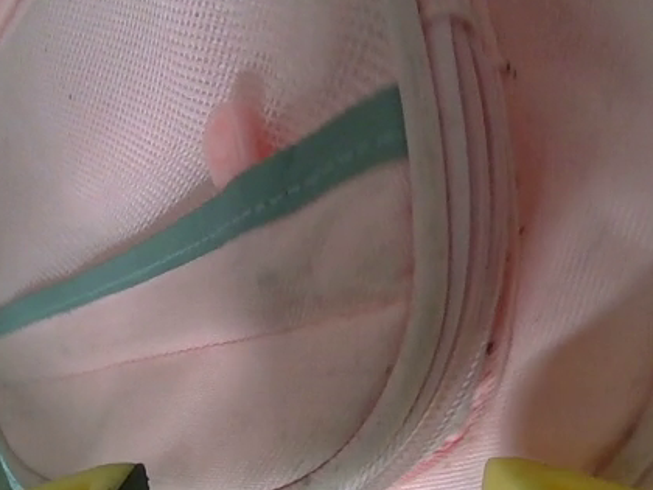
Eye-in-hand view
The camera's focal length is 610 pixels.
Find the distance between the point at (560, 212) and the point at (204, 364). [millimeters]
79mm
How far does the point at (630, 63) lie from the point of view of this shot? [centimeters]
9.1cm
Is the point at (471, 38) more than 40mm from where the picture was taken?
yes
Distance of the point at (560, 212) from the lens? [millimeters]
100mm
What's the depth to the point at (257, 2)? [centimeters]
11.3cm
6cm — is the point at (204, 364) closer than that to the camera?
no
